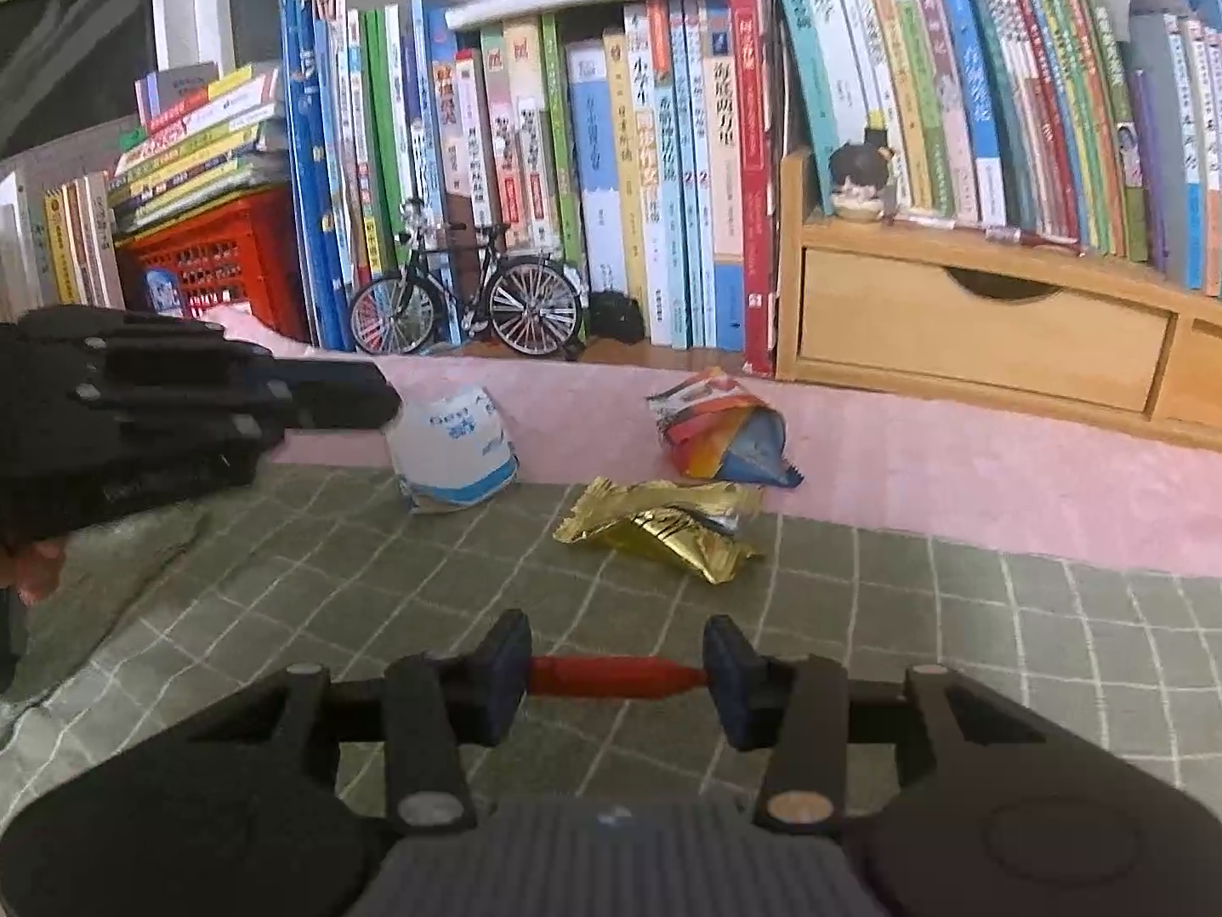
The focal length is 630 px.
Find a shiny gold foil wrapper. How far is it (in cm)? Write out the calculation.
Position in the image: (683, 525)
Endpoints: (557, 527), (734, 533)
Apparent size = √((734 - 557)² + (533 - 527)²) = 177 px
Physical size ≈ 6.5 cm
Depth = focal length × physical size / apparent size = 630 × 6.5 / 177 = 23.1 cm
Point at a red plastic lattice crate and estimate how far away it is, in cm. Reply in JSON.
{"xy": [234, 252], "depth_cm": 41.1}
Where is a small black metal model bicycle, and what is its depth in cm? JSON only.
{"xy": [527, 299], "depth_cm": 40.3}
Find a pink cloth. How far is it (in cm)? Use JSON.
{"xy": [929, 467], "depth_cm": 26.5}
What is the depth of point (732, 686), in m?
0.096
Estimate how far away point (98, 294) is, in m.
0.414
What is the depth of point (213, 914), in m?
0.034
